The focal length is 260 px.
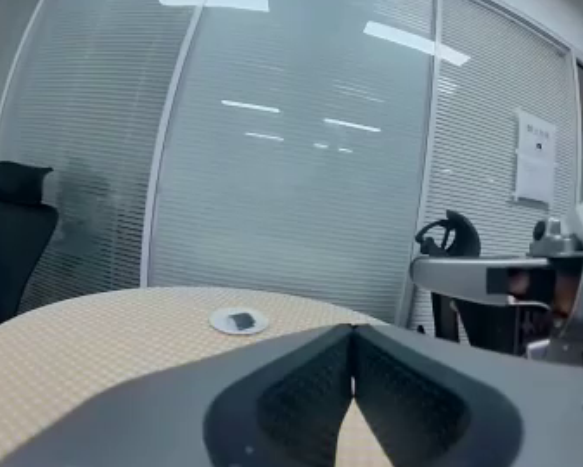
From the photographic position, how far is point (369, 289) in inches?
41.21

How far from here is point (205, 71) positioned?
93.2cm

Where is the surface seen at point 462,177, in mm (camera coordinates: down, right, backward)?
(-239, 755, -978)

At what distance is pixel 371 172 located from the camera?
98.2 cm

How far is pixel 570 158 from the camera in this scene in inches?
37.66

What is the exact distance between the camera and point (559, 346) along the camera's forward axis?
4.74 inches

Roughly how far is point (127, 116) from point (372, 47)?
107.9cm

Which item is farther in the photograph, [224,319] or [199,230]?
[199,230]

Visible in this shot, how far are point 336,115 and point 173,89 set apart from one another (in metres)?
0.67

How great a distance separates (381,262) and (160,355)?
0.84 m

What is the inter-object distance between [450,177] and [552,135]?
2.607 feet

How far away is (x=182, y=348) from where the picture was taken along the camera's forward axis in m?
0.54

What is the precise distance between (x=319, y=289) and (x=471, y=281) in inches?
35.97

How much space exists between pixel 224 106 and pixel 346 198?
1.988 ft

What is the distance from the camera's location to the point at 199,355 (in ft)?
1.72

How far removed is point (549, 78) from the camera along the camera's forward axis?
897 millimetres

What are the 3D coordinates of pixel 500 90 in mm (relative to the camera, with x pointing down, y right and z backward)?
(-705, 1032, -920)

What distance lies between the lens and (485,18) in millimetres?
865

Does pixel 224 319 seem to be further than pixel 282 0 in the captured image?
No

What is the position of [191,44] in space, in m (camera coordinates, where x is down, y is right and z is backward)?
(-0.763, -0.449, -0.909)

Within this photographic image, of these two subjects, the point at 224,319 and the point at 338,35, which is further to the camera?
the point at 338,35
